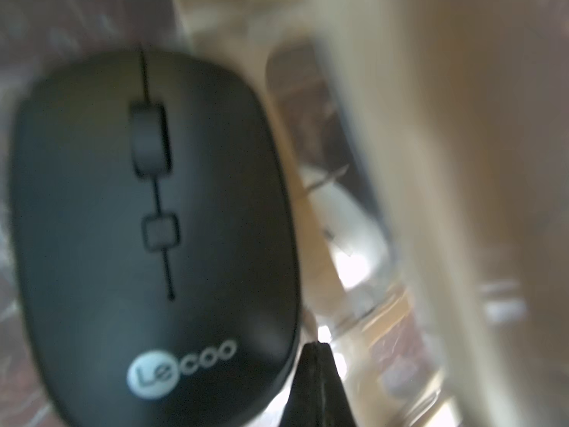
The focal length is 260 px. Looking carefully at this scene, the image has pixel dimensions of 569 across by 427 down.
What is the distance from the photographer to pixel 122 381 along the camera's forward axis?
0.257ft

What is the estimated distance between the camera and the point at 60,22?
14.8 centimetres

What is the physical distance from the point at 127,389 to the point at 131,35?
16.7 centimetres

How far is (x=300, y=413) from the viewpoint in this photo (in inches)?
2.51

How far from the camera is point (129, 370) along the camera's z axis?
0.079 metres

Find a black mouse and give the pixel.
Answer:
(151, 233)

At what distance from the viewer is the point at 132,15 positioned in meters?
0.156

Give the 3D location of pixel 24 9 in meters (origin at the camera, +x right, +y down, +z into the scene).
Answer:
(-0.128, -0.096, 0.144)

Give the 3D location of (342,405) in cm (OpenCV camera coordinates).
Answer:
(1.5, 4.5, 6.4)

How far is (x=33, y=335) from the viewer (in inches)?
3.09

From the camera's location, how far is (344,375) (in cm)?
18.7

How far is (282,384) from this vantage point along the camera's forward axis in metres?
0.089

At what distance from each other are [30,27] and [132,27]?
0.146 ft
